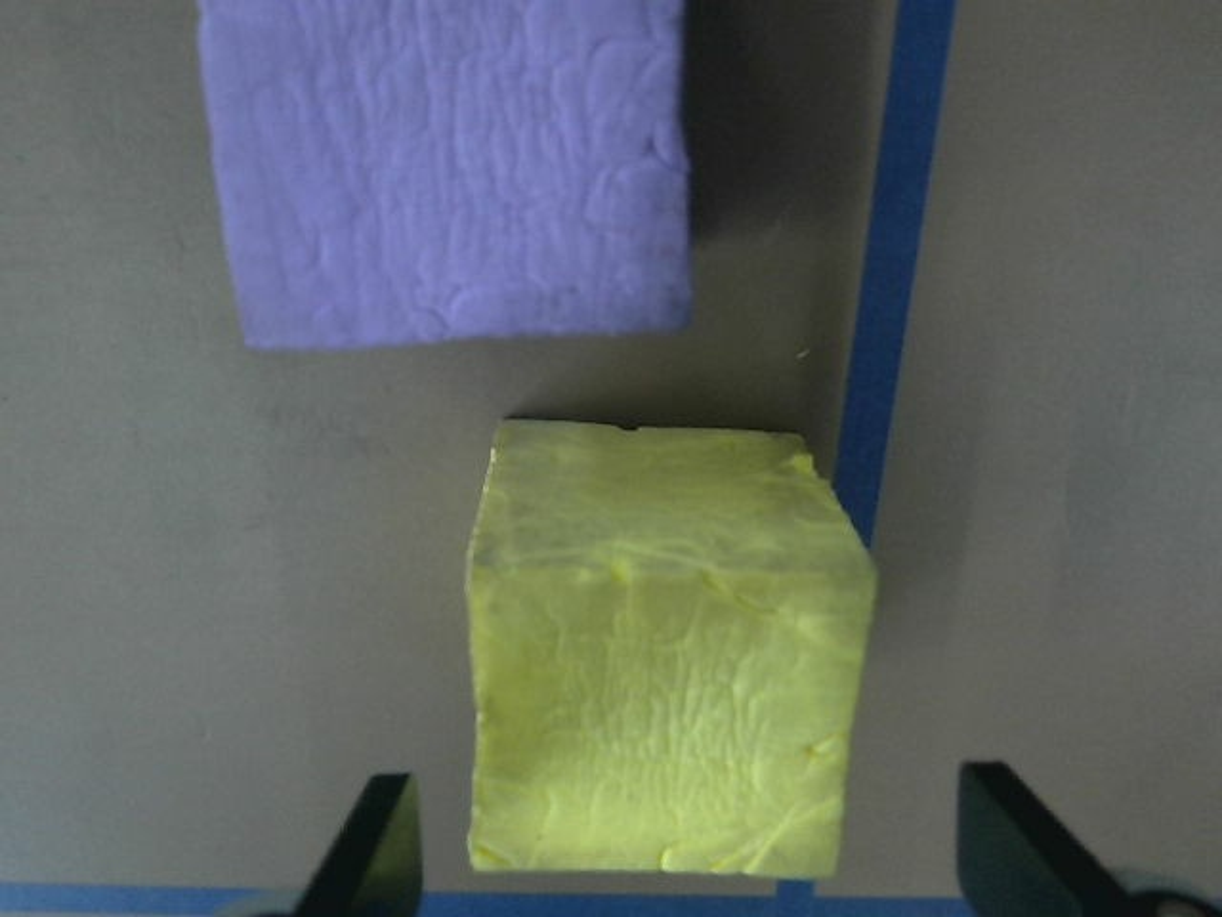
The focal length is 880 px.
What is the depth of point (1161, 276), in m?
0.17
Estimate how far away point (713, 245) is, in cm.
16.7
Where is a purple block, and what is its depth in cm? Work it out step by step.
Pixel: (443, 170)
Endpoints: (217, 175), (687, 162)
Span in the image = √((687 - 217)² + (175 - 162)²) = 470 px
True span ≈ 5.6 cm
Depth = focal length × true span / span in the image = 880 × 5.6 / 470 = 10.5 cm
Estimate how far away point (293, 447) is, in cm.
18.1
